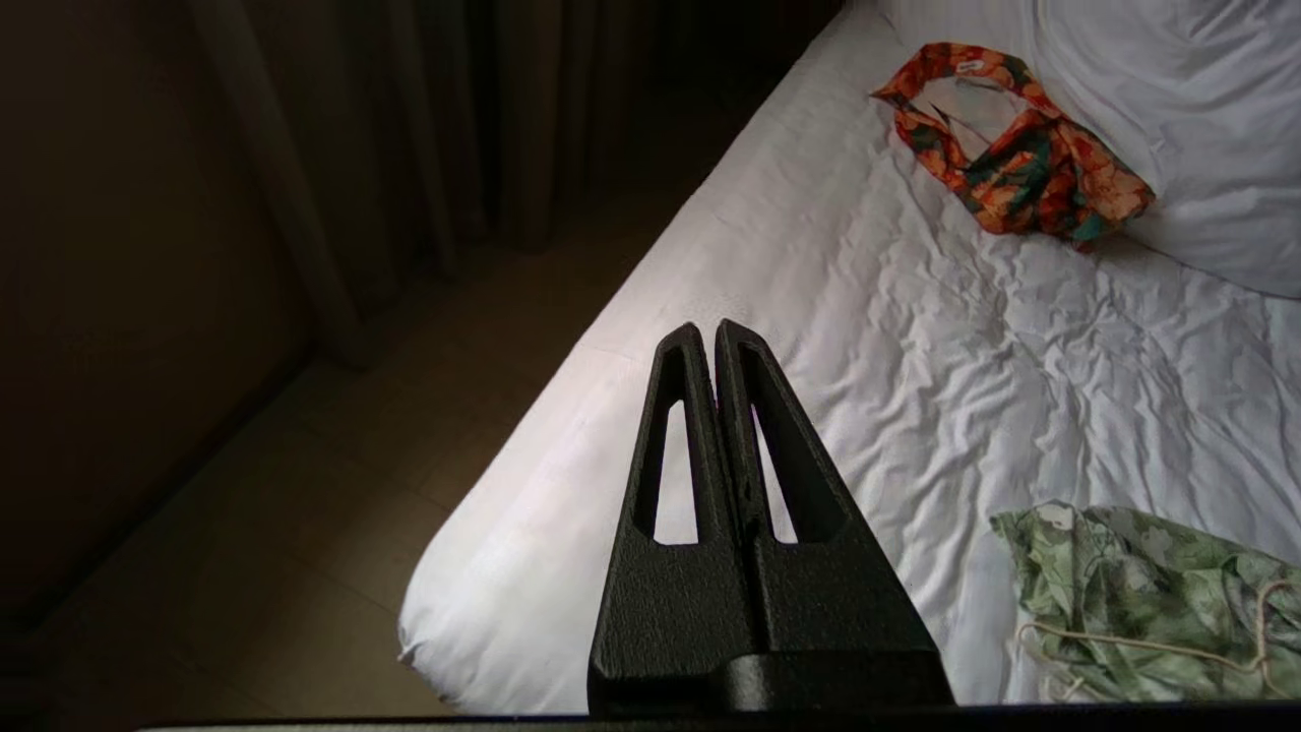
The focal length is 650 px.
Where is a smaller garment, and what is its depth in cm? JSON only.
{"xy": [1037, 176], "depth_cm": 96.1}
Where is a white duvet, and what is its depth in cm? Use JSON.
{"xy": [1023, 372], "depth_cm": 85.1}
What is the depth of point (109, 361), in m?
0.93
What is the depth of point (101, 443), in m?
0.98
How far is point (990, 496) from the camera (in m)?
0.74
